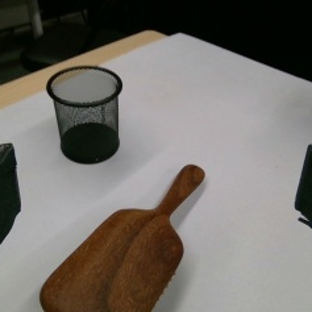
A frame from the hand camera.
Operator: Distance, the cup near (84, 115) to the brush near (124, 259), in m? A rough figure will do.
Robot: Around 0.17 m, point to point.
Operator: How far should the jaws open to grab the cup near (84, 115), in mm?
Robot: Approximately 74 mm.
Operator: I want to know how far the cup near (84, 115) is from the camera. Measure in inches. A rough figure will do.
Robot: It's about 13 in away.
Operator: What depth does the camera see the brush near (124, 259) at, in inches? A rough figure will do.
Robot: Roughly 10 in.
